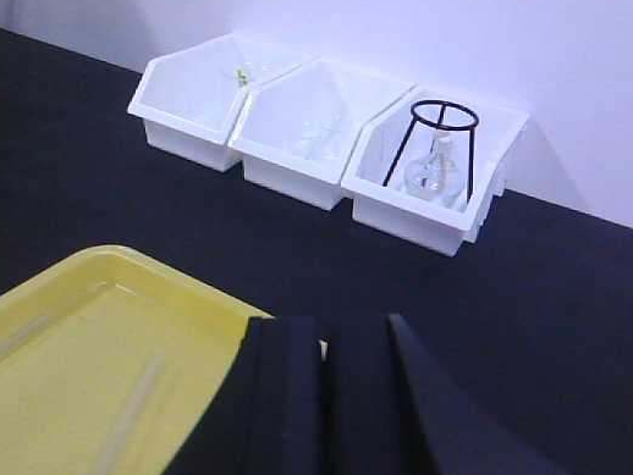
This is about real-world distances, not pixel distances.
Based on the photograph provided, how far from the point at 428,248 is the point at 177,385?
327 millimetres

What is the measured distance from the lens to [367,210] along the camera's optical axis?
2.307 ft

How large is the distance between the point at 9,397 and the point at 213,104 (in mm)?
560

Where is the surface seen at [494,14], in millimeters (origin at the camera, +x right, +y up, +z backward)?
(221, 278, -735)

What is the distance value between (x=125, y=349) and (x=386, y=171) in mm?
368

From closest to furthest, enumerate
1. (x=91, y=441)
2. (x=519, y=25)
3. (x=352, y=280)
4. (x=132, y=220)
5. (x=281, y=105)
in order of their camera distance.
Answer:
(x=91, y=441)
(x=352, y=280)
(x=132, y=220)
(x=519, y=25)
(x=281, y=105)

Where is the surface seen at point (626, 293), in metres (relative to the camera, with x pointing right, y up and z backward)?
(0.336, -0.061, -0.664)

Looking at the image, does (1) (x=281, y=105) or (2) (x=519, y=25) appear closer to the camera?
(2) (x=519, y=25)

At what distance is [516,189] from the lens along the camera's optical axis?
831 mm

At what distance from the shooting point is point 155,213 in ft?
2.280

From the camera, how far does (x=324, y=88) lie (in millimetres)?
869

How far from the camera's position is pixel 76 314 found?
21.60 inches

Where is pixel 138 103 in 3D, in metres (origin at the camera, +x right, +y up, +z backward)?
(-0.232, 0.176, -0.783)

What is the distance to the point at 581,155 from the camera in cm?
76.9

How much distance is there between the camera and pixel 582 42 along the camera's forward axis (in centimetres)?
70.5

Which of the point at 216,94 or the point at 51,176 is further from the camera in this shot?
the point at 216,94

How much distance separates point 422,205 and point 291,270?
0.157 meters

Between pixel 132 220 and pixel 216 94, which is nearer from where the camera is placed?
pixel 132 220

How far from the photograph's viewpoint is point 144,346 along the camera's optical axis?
525mm

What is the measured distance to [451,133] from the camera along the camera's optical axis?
69.2 cm

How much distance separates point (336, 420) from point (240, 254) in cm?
55.9

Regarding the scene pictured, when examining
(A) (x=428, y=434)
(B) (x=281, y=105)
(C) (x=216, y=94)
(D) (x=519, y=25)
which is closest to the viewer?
(A) (x=428, y=434)

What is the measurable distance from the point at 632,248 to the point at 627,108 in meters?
0.170
